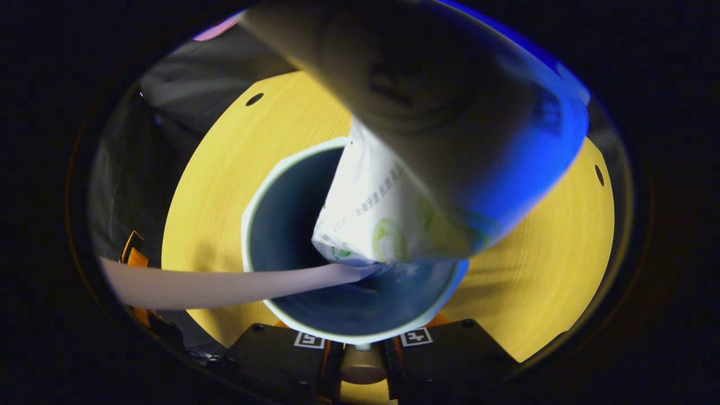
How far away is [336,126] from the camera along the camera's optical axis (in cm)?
23.3

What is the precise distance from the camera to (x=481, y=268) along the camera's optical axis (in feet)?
0.471

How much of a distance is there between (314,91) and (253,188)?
0.794ft

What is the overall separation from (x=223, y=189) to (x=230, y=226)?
0.288 feet

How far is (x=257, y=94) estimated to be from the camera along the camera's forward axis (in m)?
0.349

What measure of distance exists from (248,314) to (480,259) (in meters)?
0.307

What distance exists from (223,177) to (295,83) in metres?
0.296

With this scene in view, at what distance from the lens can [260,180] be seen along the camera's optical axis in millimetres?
232

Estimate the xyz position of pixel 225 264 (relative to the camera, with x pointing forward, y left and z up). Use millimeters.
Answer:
(211, 211, -102)

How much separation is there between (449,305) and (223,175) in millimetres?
418

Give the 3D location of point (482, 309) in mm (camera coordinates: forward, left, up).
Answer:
(129, -129, -122)

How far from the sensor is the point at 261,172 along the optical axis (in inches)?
9.34

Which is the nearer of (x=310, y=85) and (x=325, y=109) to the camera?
(x=325, y=109)

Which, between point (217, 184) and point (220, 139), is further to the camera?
point (220, 139)

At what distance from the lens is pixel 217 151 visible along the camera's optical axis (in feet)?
0.993

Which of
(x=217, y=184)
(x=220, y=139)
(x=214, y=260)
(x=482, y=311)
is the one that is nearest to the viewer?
(x=482, y=311)

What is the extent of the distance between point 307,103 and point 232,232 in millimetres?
281

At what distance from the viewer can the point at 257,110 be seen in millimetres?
311

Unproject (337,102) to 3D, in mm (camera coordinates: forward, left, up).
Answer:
(253, 38, 200)

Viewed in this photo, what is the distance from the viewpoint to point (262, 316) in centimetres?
17.4

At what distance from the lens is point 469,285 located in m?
0.142

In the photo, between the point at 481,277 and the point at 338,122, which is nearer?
the point at 481,277

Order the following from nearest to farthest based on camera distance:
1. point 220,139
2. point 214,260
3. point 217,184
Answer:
point 214,260 → point 217,184 → point 220,139
